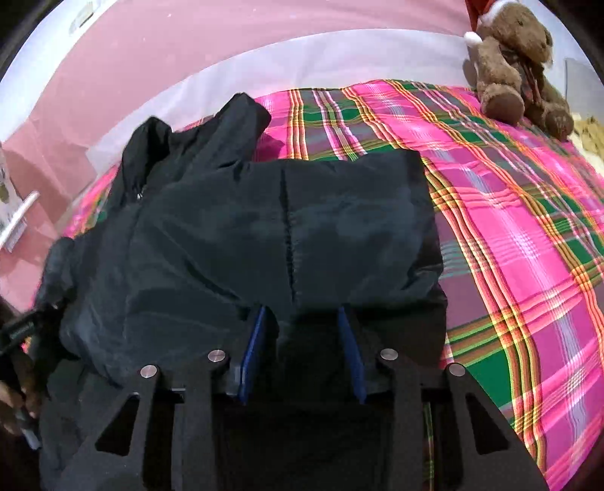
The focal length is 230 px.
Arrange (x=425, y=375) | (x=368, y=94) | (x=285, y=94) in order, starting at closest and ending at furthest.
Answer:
(x=425, y=375) < (x=368, y=94) < (x=285, y=94)

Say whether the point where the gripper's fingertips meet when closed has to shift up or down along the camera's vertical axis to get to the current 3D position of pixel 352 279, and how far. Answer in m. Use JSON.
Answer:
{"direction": "up", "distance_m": 0.024}

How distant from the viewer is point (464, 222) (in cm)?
16.3

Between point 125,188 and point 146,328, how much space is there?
0.865ft

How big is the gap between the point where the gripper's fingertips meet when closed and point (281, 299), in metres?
0.020

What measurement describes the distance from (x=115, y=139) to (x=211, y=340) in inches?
35.66

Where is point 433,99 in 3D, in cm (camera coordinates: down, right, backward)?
(-34.6, 29.8, -37.3)

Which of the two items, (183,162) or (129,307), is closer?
(129,307)

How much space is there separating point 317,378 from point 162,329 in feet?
0.285

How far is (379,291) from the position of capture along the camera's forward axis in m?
0.105

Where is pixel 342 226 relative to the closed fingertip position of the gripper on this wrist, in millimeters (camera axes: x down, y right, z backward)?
(-52, 24, -5)

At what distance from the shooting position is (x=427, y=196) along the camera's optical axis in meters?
0.140

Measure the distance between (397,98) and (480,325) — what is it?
496 mm

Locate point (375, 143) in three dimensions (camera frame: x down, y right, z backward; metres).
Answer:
(-0.151, 0.103, -0.282)

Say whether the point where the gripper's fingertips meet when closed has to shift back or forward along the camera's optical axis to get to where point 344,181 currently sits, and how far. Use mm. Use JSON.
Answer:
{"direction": "forward", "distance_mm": 29}

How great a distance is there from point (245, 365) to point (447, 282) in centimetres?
13.7

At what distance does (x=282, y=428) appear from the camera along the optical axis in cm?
8.0

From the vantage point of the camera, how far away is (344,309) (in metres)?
0.103

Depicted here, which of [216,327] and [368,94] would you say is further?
[368,94]

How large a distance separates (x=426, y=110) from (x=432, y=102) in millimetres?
61

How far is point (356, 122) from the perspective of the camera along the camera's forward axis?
1.136 feet

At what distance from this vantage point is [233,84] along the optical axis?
501mm

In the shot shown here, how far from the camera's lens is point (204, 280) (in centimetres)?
12.1

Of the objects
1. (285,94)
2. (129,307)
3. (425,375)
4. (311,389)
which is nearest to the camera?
(425,375)

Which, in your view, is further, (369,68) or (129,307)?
(369,68)

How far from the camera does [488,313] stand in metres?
0.112

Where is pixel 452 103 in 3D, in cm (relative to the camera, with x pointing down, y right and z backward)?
(-33.8, 34.3, -35.5)
